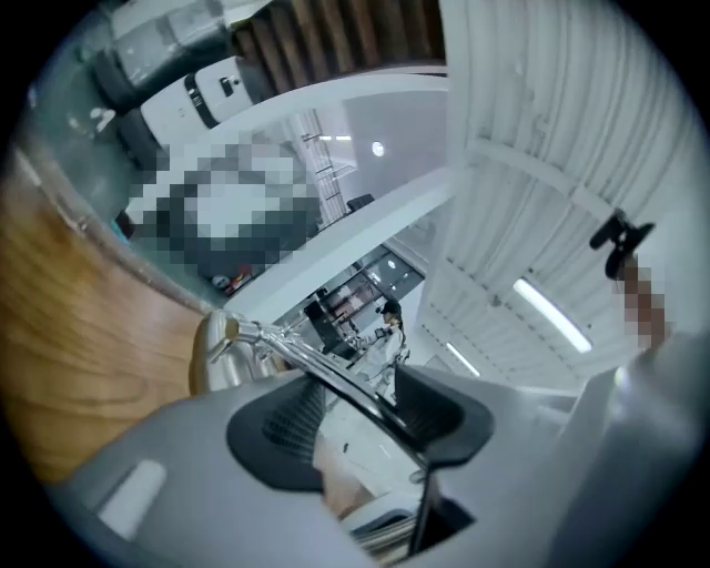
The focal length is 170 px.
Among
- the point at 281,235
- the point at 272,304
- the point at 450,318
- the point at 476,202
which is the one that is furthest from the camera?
the point at 450,318

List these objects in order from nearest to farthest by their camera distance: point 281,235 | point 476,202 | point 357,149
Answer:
point 281,235 < point 476,202 < point 357,149

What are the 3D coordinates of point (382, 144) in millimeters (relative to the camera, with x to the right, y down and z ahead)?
(717, -4175, 4121)

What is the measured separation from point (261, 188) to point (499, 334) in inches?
140.65

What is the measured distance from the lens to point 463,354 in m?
3.462

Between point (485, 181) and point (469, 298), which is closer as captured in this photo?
point (485, 181)

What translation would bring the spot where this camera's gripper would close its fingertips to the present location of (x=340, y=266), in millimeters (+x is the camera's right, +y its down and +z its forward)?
(-127, -167, 980)

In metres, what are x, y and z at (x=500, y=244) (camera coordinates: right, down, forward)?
(1.602, -0.445, 1.518)

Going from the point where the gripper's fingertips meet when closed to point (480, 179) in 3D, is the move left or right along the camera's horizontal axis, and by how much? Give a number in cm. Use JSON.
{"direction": "right", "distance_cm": 122.3}

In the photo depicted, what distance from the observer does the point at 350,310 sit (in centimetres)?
609.3

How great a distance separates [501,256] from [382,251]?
5.583 m

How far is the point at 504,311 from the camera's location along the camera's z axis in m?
1.873

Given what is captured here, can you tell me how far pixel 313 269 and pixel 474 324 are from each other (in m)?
3.109

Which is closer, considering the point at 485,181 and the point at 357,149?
the point at 485,181

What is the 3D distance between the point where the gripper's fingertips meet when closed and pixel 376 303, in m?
6.012

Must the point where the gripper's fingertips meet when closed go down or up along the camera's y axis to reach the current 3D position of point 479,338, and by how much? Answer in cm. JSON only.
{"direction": "down", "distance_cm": 102.4}

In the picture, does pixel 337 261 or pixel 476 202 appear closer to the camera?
pixel 337 261

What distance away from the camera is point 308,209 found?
1.134m

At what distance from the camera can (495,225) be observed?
4.799ft

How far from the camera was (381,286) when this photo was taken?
20.480 ft

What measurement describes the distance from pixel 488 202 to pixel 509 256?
659mm

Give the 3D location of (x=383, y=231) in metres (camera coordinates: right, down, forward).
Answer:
(0.174, -0.368, 1.124)

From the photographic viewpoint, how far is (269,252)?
114.9cm

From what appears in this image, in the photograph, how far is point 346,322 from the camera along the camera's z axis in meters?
5.907

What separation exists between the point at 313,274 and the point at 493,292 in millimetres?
2369

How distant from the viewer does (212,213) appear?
30.29 inches

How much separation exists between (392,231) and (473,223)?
1.275 m
